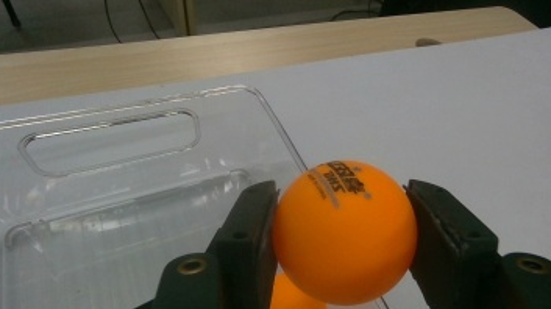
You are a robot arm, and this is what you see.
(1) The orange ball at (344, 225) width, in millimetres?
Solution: 33 mm.
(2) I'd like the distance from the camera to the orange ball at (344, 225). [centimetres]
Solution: 6.8 cm.
